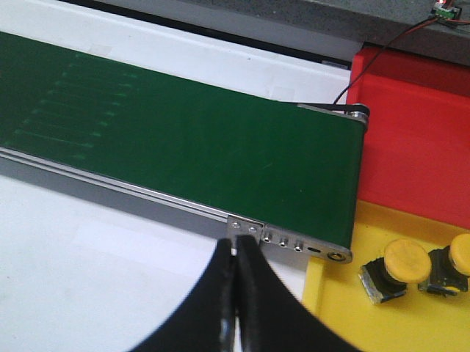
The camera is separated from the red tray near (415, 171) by 44 centimeters.
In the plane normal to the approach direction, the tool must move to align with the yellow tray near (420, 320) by 18 centimeters right and 19 centimeters down.
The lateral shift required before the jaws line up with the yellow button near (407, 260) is 14 centimeters right.
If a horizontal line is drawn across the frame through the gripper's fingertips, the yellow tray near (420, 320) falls below it.
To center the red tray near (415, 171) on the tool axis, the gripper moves 22 centimeters right and 9 centimeters down.
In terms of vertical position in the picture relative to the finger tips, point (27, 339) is further down.
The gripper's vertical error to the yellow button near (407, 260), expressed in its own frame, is 11 centimeters down.
